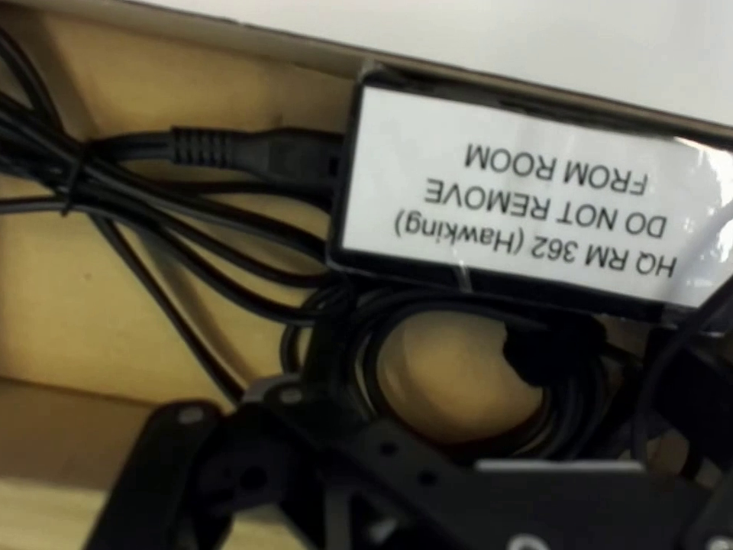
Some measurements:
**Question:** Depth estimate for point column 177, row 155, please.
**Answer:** Somewhere near 0.164 m.

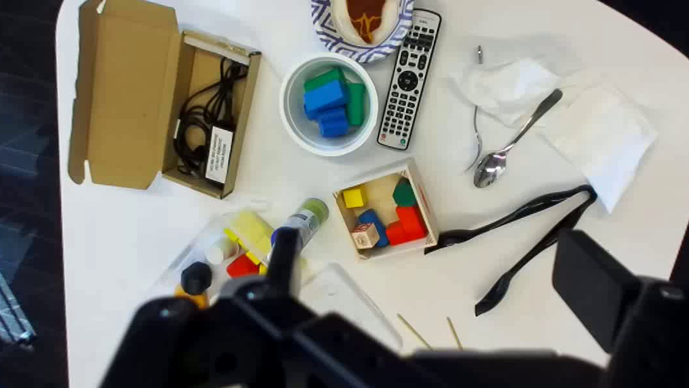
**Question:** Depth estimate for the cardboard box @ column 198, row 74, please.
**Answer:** Somewhere near 0.830 m.

